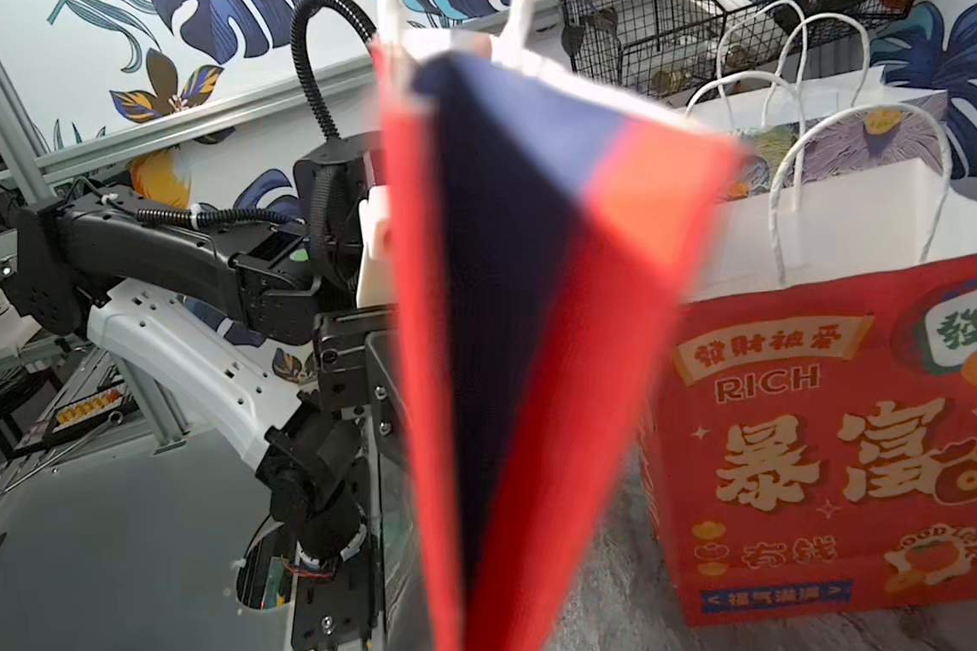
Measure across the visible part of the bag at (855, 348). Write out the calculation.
Actual size ≈ 38.9 cm
Edge pixels: (800, 614), (906, 105)
Size in the image = √((906 - 800)² + (614 - 105)²) = 520 px
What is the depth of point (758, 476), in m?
0.366
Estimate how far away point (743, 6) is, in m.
0.600
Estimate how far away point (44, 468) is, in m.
0.837
